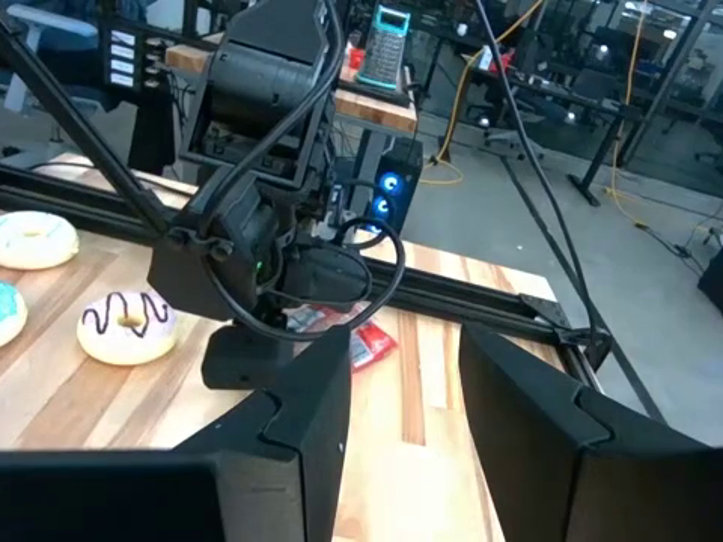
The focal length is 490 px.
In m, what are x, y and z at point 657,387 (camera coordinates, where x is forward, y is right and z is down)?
(2.115, 1.300, 0.512)

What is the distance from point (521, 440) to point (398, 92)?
4.999 ft

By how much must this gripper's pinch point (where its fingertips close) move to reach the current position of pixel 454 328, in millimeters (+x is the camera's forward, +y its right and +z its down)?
(488, 101, 52)

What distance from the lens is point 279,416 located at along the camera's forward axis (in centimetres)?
6.7

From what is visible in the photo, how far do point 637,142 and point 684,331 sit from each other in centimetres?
265.0

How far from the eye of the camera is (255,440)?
6.0cm

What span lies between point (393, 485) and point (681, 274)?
3691 millimetres

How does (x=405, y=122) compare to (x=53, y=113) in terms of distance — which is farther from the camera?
(x=405, y=122)

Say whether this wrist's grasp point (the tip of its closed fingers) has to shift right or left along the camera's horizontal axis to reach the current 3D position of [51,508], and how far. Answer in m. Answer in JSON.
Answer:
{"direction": "left", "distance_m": 0.035}

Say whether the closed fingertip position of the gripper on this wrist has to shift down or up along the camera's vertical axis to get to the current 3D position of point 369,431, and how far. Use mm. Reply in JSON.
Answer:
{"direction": "down", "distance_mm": 123}

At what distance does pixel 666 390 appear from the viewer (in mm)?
2111

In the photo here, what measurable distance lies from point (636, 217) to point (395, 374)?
4.456 m

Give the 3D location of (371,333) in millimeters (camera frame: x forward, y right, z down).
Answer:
(517, 11, 66)

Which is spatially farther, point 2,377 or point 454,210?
point 454,210

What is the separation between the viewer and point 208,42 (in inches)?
61.90

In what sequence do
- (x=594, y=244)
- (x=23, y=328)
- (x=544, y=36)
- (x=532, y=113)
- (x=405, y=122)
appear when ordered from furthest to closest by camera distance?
1. (x=532, y=113)
2. (x=544, y=36)
3. (x=594, y=244)
4. (x=405, y=122)
5. (x=23, y=328)

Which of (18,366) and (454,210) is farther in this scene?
(454,210)

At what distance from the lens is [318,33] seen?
299 millimetres

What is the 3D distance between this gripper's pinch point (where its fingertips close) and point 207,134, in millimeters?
239

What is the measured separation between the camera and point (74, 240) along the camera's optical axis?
0.520 metres

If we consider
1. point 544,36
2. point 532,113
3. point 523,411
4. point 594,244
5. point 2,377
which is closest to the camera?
point 523,411

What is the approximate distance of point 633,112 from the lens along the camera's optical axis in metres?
4.064

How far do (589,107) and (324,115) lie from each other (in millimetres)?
4256

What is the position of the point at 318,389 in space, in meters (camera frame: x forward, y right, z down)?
(0.075, -0.007, 0.018)

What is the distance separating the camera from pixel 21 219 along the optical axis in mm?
512

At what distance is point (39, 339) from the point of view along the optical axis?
0.426 metres

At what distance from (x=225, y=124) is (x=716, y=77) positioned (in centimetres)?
534.4
